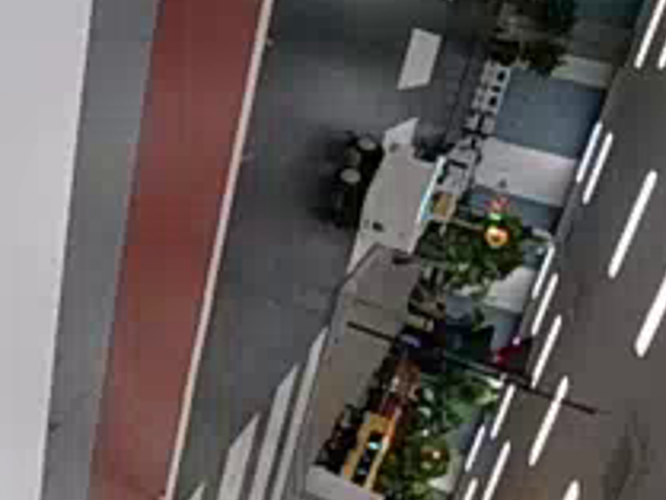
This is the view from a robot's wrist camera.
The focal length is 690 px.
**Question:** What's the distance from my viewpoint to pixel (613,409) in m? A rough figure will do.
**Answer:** 6.6 m

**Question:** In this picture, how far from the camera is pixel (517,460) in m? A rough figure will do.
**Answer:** 9.9 m

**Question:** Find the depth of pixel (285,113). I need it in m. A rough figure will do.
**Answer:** 3.6 m

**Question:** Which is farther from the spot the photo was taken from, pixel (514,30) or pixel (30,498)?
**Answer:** pixel (514,30)

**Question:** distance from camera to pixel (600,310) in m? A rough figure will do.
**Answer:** 8.5 m

